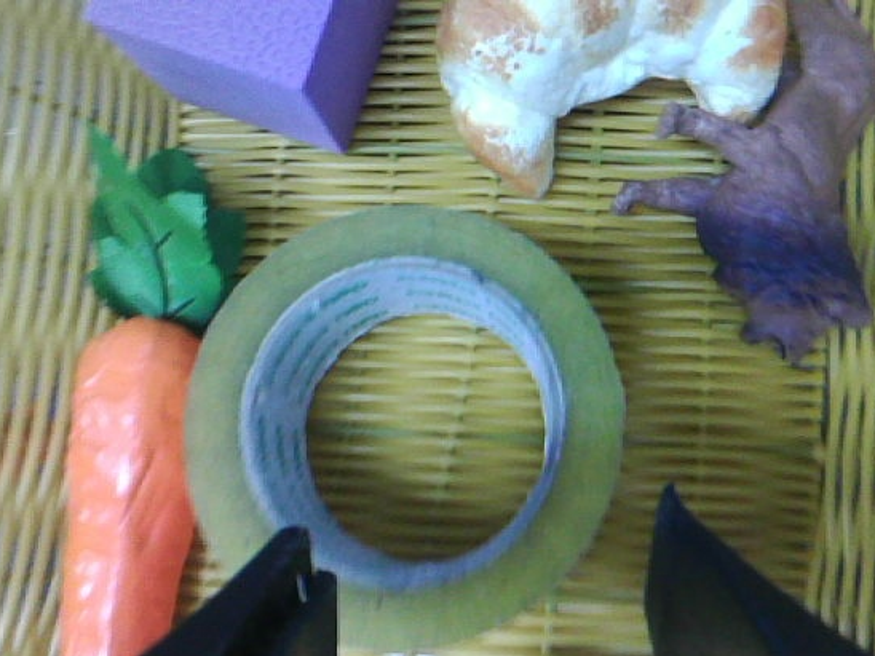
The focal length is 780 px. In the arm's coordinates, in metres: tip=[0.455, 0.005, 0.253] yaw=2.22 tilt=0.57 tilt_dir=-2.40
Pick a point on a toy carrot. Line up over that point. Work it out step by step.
Toy carrot: at (168, 246)
Where the gripper would land: (507, 561)
Offset right in the picture ~ -0.095 m
Offset up in the picture ~ 0.087 m
Picture right, in the arm's axes = (cos(yaw), sin(yaw)) = (cos(2.22), sin(2.22)) = (-0.605, 0.797)
Picture up, in the arm's axes = (-sin(yaw), cos(yaw)) = (-0.797, -0.605)
Move = offset right * picture right + offset up * picture up = -0.095 * (-0.605, 0.797) + 0.087 * (-0.797, -0.605) = (-0.012, -0.128) m
New position = tip + move = (0.455, 0.005) + (-0.012, -0.128) = (0.443, -0.123) m
Length of the move = sqrt((-0.012)**2 + (-0.128)**2) = 0.129 m
Lined up before moving (within 0.02 m)? 0.129 >= 0.02, so no
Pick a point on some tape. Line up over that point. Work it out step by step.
Tape: at (364, 270)
Where the gripper would land: (507, 561)
Offset right in the picture ~ -0.036 m
Offset up in the picture ~ 0.075 m
Picture right, in the arm's axes = (cos(yaw), sin(yaw)) = (cos(2.22), sin(2.22)) = (-0.605, 0.797)
Picture up, in the arm's axes = (-sin(yaw), cos(yaw)) = (-0.797, -0.605)
Move = offset right * picture right + offset up * picture up = -0.036 * (-0.605, 0.797) + 0.075 * (-0.797, -0.605) = (-0.038, -0.074) m
New position = tip + move = (0.455, 0.005) + (-0.038, -0.074) = (0.417, -0.069) m
Length of the move = sqrt((-0.038)**2 + (-0.074)**2) = 0.083 m
Lined up before moving (within 0.02 m)? 0.083 >= 0.02, so no
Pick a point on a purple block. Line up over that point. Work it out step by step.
Purple block: at (286, 67)
Where the gripper would land: (507, 561)
Offset right in the picture ~ -0.053 m
Offset up in the picture ~ 0.123 m
Picture right, in the arm's axes = (cos(yaw), sin(yaw)) = (cos(2.22), sin(2.22)) = (-0.605, 0.797)
Picture up, in the arm's axes = (-sin(yaw), cos(yaw)) = (-0.797, -0.605)
Move = offset right * picture right + offset up * picture up = -0.053 * (-0.605, 0.797) + 0.123 * (-0.797, -0.605) = (-0.066, -0.117) m
New position = tip + move = (0.455, 0.005) + (-0.066, -0.117) = (0.389, -0.112) m
Length of the move = sqrt((-0.066)**2 + (-0.117)**2) = 0.134 m
Lined up before moving (within 0.02 m)? 0.134 >= 0.02, so no
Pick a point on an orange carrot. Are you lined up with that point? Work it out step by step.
Orange carrot: at (130, 506)
Where the gripper would land: (507, 561)
Offset right in the picture ~ -0.104 m
Offset up in the picture ~ 0.016 m
Picture right, in the arm's axes = (cos(yaw), sin(yaw)) = (cos(2.22), sin(2.22)) = (-0.605, 0.797)
Picture up, in the arm's axes = (-sin(yaw), cos(yaw)) = (-0.797, -0.605)
Move = offset right * picture right + offset up * picture up = -0.104 * (-0.605, 0.797) + 0.016 * (-0.797, -0.605) = (0.050, -0.093) m
New position = tip + move = (0.455, 0.005) + (0.050, -0.093) = (0.505, -0.088) m
Length of the move = sqrt(0.050**2 + (-0.093)**2) = 0.106 m
Lined up (within 0.02 m)? 0.106 >= 0.02, so no
